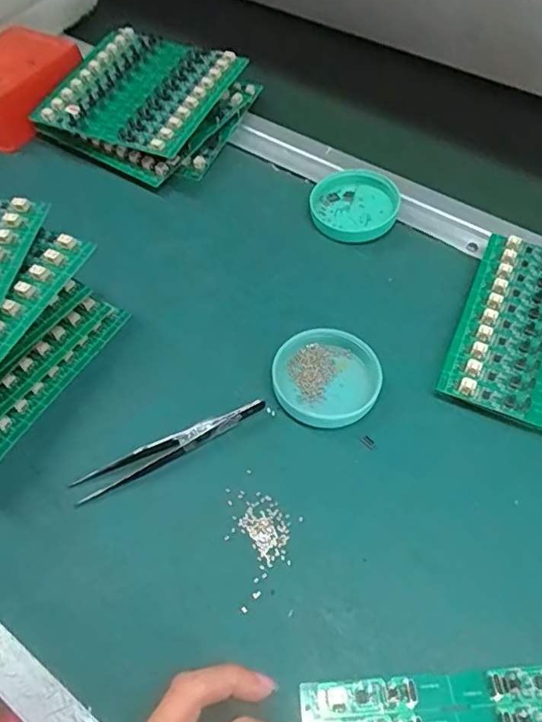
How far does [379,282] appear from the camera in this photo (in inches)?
15.38

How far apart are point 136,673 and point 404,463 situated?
0.175 m

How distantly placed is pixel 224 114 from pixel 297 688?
1.452 ft

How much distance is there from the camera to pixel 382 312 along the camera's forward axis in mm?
373

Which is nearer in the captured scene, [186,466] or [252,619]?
[252,619]

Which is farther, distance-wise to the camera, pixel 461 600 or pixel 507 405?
pixel 507 405

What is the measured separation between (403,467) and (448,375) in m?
0.065

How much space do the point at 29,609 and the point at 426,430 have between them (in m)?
0.233

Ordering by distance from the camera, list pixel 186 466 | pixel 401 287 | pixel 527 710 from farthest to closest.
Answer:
pixel 401 287, pixel 186 466, pixel 527 710

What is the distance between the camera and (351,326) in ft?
1.185

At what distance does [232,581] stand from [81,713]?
0.281 ft

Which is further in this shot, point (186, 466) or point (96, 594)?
point (186, 466)

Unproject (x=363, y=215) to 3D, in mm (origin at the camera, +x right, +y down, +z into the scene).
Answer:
(72, -113, 424)

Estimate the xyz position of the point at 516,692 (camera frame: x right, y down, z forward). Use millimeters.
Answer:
(111, 150, 242)

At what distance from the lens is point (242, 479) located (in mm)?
302

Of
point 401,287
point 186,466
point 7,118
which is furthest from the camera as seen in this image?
point 7,118

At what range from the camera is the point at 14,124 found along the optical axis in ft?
1.785

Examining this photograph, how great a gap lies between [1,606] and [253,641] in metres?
0.124

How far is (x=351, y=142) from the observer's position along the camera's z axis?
652mm

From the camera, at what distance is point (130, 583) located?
0.878 feet

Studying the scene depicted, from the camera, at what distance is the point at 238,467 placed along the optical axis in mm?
305

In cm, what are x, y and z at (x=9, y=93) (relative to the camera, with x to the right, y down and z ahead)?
(-23.5, -24.0, 48.7)

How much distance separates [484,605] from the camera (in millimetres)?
267
